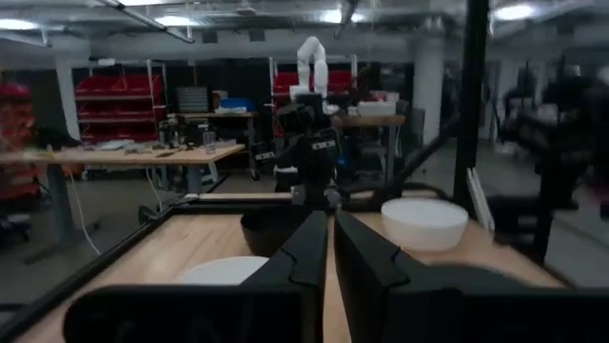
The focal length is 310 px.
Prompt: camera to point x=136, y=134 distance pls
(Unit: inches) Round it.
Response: 146 in.

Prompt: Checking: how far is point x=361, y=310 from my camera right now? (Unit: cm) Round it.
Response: 8 cm.

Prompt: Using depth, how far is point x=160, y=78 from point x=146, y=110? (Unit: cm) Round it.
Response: 75 cm.

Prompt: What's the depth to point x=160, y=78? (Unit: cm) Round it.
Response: 418 cm.

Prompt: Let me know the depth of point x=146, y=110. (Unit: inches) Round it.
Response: 144 in.

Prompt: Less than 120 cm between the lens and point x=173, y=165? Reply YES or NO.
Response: NO.

